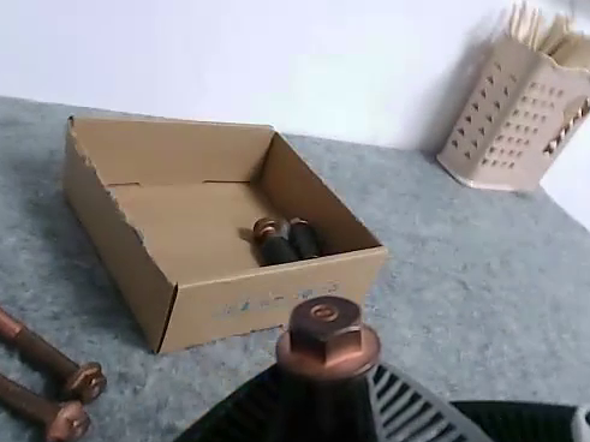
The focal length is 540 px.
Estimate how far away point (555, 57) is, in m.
0.634
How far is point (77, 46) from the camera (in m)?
0.400
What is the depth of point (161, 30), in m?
0.421
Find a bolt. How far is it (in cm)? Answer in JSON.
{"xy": [328, 339], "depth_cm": 10.0}
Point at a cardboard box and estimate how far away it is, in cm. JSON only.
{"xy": [268, 306], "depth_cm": 30.2}
